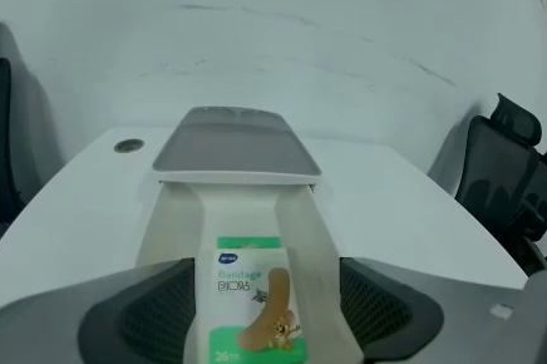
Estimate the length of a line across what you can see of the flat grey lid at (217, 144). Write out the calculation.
Physical size ≈ 19.3 cm
Edge pixels: (165, 144), (303, 146)
Size in pixels = √((303 − 165)² + (146 − 144)²) = 138 px
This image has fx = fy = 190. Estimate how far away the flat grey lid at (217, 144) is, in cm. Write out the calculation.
Distance = focal length × physical size / size in pixels = 190 × 19.3 / 138 = 26.6 cm
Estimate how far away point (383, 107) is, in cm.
56.3
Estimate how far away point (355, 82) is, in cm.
50.4
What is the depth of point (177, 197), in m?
0.207
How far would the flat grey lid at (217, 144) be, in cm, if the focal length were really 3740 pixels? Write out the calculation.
Distance = focal length × physical size / size in pixels = 3740 × 19.3 / 138 = 523.1 cm
